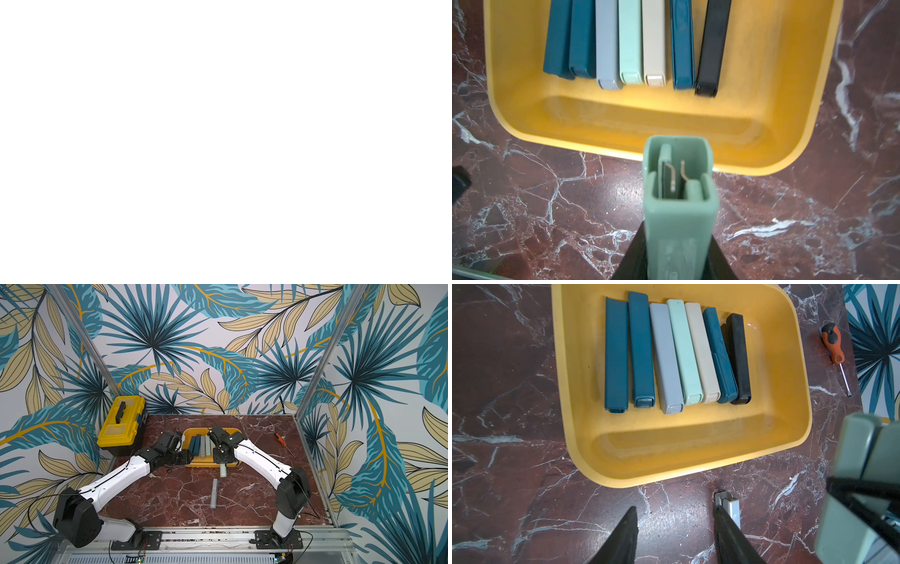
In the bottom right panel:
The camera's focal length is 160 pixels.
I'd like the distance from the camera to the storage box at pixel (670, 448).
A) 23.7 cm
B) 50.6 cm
A)
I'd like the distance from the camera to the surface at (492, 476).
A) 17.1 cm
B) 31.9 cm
A)
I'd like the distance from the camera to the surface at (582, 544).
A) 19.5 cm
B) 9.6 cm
A)
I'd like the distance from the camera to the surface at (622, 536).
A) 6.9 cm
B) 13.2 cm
A)
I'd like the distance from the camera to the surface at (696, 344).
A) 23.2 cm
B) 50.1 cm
A)
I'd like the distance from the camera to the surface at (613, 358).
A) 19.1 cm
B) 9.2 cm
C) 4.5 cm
A)
